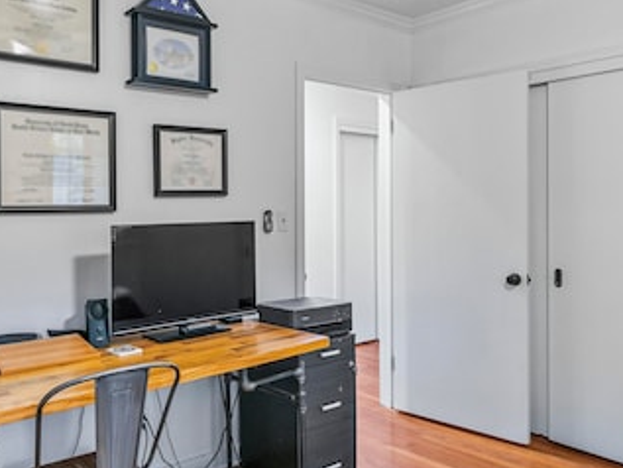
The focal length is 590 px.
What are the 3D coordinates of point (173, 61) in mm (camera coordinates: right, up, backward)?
(-675, 839, -2766)

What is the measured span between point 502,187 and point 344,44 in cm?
128

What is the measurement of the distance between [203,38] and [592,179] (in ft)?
7.32

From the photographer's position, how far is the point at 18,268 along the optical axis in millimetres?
2328

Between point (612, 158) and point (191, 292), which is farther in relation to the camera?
point (612, 158)

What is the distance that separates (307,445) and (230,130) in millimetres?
1591

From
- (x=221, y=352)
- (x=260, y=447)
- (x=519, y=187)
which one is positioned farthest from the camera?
(x=519, y=187)

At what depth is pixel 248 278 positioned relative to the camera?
2.85 meters

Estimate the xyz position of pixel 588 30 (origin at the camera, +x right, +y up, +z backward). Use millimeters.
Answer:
(1489, 1117, -3355)

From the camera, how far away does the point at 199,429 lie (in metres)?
2.99

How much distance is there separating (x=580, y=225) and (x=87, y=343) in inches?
105

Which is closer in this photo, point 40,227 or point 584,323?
point 40,227

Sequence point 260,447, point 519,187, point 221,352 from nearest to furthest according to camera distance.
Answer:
point 221,352, point 260,447, point 519,187

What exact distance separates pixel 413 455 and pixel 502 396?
641 millimetres

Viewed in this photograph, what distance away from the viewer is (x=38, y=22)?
2.32 meters

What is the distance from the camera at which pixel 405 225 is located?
157 inches

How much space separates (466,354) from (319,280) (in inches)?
71.6

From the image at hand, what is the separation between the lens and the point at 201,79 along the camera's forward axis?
288 centimetres

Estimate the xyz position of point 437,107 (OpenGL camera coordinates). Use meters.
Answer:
(0.78, 0.81, -3.82)

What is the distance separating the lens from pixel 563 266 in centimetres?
355

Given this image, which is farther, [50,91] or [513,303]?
[513,303]

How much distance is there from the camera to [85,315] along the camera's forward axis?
8.16ft

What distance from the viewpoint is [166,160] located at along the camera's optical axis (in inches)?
111
